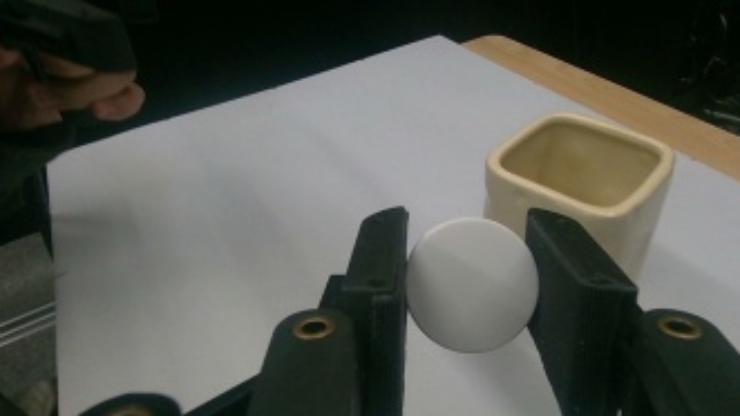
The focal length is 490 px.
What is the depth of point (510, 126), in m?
0.499
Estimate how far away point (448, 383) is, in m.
0.279
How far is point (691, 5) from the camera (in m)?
1.481
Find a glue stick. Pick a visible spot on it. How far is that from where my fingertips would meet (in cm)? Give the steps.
Where the fingertips would meet: pixel (451, 245), depth ≈ 11.2 cm
Glue stick: pixel (472, 282), depth ≈ 8.8 cm
Forward = object depth - fingertip depth = 8.8 - 11.2 = -2.4 cm
Right of the fingertips ≈ 0.2 cm
Down from the fingertips ≈ 0.5 cm
Total distance = √(forward² + right² + down²) = √((-2.4)² + 0.2² + 0.5²) = 2.5 cm
